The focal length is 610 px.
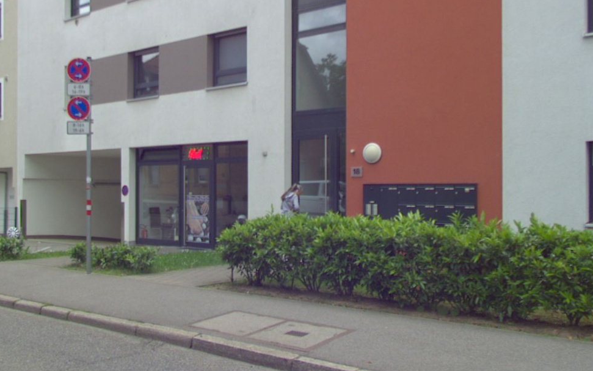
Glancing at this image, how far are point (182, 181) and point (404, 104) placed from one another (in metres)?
6.45

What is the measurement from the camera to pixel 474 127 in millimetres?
11584

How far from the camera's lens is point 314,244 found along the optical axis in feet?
27.9

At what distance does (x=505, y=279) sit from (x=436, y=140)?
17.7 feet

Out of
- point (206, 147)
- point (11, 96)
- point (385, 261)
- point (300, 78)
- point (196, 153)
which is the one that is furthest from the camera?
point (11, 96)

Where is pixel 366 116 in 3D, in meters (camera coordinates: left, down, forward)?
(-1.41, -1.38, 12.76)

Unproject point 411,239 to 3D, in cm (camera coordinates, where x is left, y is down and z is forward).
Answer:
(-132, 61, 734)

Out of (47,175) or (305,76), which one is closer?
(305,76)

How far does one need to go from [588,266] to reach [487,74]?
5691 mm

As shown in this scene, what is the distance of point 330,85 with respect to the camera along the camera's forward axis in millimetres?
15626

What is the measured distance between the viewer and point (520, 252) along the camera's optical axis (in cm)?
685

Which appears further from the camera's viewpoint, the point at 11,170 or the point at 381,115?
the point at 11,170

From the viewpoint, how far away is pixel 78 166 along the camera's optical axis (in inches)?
845

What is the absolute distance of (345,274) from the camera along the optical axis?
810 centimetres

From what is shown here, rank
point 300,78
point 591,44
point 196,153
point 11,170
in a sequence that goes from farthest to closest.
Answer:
point 11,170
point 196,153
point 300,78
point 591,44

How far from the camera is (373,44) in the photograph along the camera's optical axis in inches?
500

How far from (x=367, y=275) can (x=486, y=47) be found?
5.54 meters

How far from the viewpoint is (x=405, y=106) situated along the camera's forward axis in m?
12.3

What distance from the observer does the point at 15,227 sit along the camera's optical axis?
2251 centimetres

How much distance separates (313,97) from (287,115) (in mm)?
1324

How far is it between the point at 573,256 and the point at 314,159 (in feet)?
28.7

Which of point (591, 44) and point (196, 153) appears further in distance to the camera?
point (196, 153)

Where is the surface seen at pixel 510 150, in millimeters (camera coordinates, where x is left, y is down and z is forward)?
(-3662, -591, 11207)
